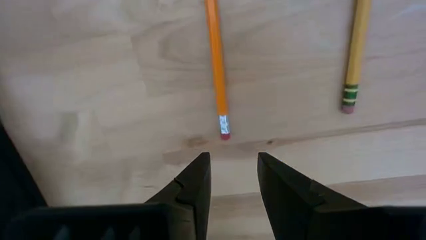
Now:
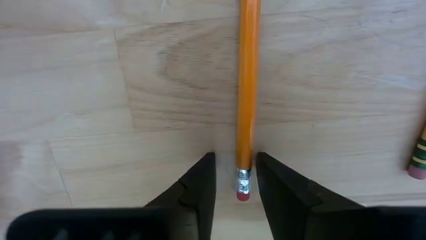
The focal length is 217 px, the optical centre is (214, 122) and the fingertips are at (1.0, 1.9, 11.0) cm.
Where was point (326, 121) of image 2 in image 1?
[276, 77]
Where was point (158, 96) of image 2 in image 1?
[161, 71]
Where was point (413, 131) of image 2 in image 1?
[339, 79]
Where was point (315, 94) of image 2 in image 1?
[265, 59]
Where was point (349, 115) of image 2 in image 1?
[292, 71]
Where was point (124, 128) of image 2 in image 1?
[141, 94]
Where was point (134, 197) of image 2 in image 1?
[153, 143]
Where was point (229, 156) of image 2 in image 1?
[213, 109]
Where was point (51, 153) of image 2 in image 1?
[96, 118]
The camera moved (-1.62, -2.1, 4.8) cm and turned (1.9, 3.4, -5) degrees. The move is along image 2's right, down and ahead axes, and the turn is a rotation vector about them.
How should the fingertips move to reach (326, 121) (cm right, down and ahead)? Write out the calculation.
In image 1: (276, 77)
Lens distortion: small
With the camera's turn undone = (276, 77) rotated by (-1.9, -3.4, 5) degrees = (265, 90)
Disparity in x = 265 - 326 = -61 px
Pixels from centre = 265 - 214 = 51 px
Depth = (focal length * move right - pixels from centre * move ahead) / disparity = (217 * (-1.62) - 51 * 4.8) / (-61) = (-351.54 - 244.8) / (-61) = -596.34 / (-61) = 9.8 cm
Right of the camera = (x - centre x) * depth / focal length = (326 - 214) * 9.8 / 217 = 5.1 cm
Down from the camera = (y - centre y) * depth / focal length = (121 - 122) * 9.8 / 217 = 0.0 cm
Offset = (right, down, depth) - fingertips = (5.1, 0.0, 9.8) - (1.0, 1.9, 11.0) = (4.1, -1.9, -1.2) cm
Is that point where the fingertips would close? no
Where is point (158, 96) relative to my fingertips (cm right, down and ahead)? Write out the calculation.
In image 1: (161, 71)
Lens distortion: small
With the camera's turn undone = (161, 71) rotated by (-1.9, -3.4, 5) degrees = (152, 73)
Disparity in y = 73 - 96 = -23 px
Pixels from centre = 73 - 122 = -49 px
Depth = (focal length * move down - pixels from centre * move ahead) / disparity = (217 * (-2.1) - (-49) * 4.8) / (-23) = (-455.7 - (-235.2)) / (-23) = -220.5 / (-23) = 9.6 cm
Right of the camera = (x - centre x) * depth / focal length = (158 - 214) * 9.6 / 217 = -2.5 cm
Down from the camera = (y - centre y) * depth / focal length = (96 - 122) * 9.6 / 217 = -1.2 cm
Offset = (right, down, depth) - fingertips = (-2.5, -1.2, 9.6) - (1.0, 1.9, 11.0) = (-3.5, -3.1, -1.4) cm
Is that point where the fingertips would close? no
